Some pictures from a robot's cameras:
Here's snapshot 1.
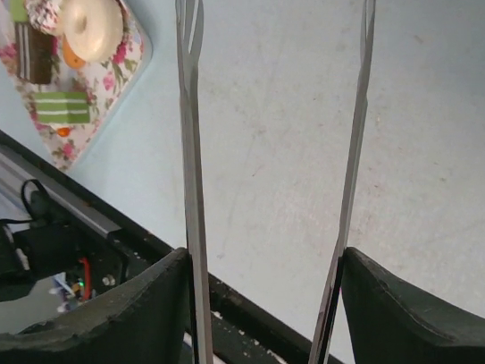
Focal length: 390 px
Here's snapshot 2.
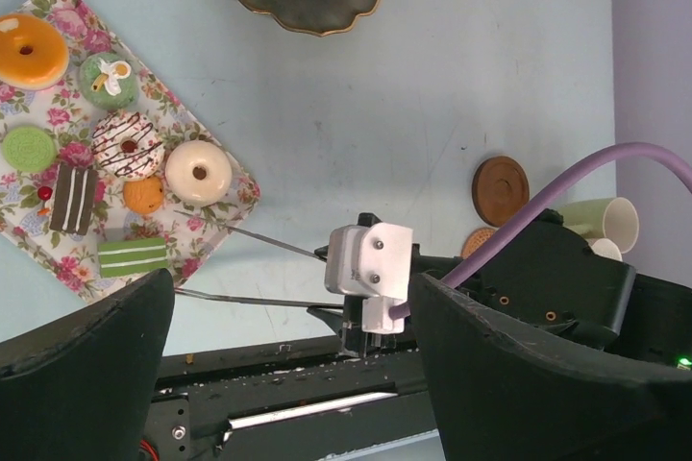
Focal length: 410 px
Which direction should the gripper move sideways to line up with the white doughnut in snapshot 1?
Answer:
left
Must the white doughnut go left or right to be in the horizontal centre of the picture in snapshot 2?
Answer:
right
